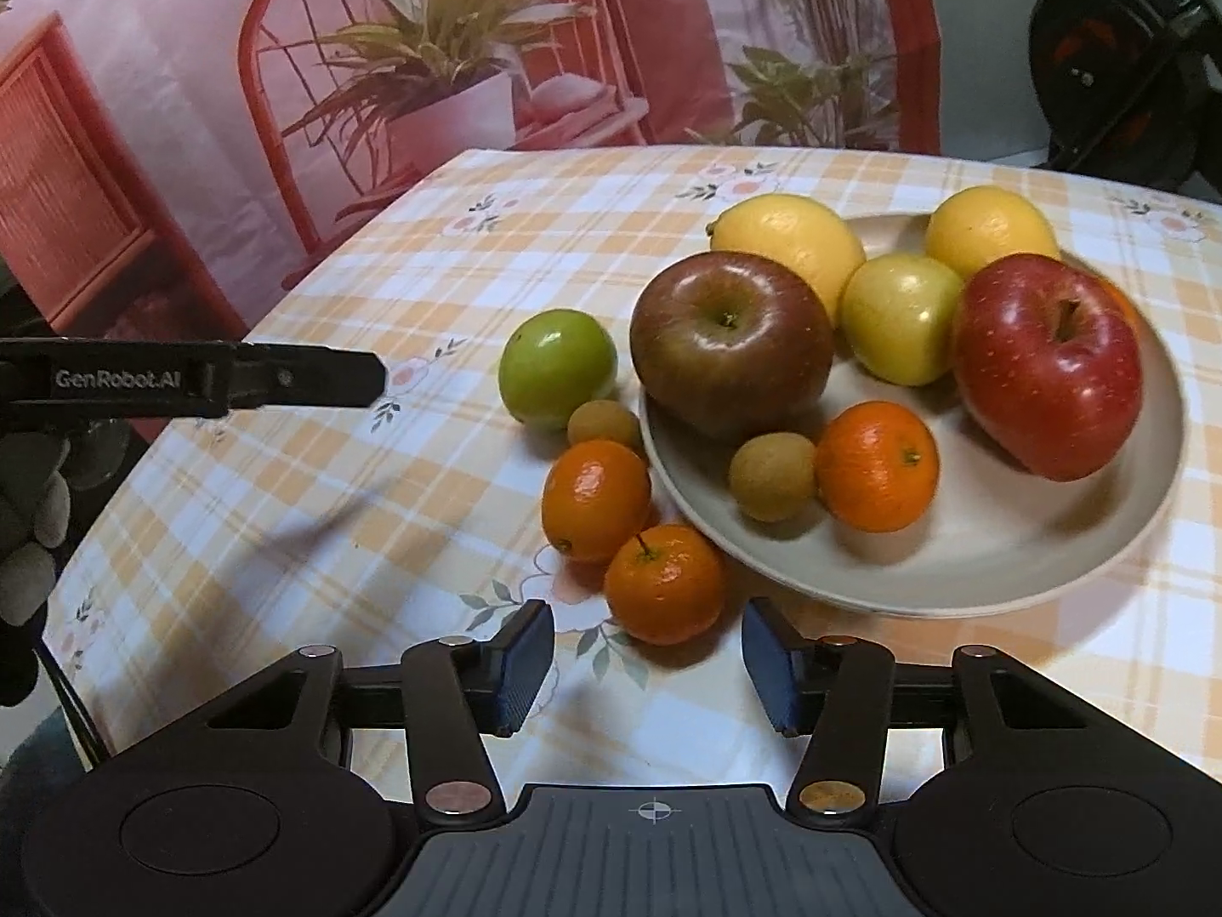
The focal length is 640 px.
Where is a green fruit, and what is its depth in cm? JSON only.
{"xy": [559, 361], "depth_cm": 23.0}
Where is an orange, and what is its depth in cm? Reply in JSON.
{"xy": [877, 464], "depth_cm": 16.5}
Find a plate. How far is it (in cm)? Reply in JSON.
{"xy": [1004, 538], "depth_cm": 17.0}
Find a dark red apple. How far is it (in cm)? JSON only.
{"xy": [1047, 350], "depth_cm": 14.4}
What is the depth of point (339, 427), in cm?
30.7
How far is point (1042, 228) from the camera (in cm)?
19.0
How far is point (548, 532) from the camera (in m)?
0.195
